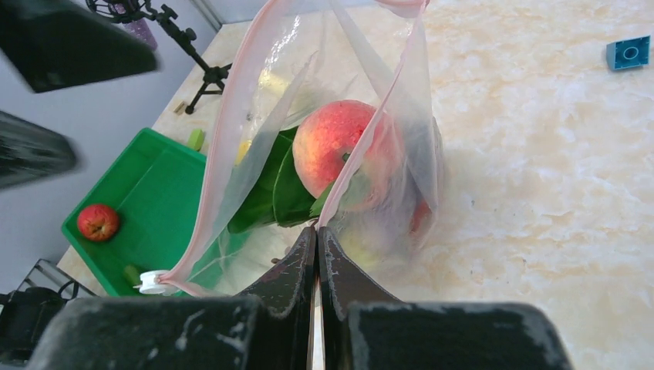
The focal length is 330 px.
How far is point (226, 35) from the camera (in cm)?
86.5
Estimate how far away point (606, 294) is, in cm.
30.0
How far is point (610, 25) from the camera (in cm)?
43.3
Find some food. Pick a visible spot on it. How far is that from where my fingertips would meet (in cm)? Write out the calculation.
Where the fingertips would meet: at (318, 233), depth ≈ 14.9 cm
Food: at (99, 221), depth ≈ 59.8 cm
Forward = object depth - fingertip depth = 59.8 - 14.9 = 44.9 cm
Right of the fingertips ≈ -40.9 cm
Down from the fingertips ≈ 4.2 cm
Total distance = √(forward² + right² + down²) = √(44.9² + (-40.9)² + 4.2²) = 60.9 cm
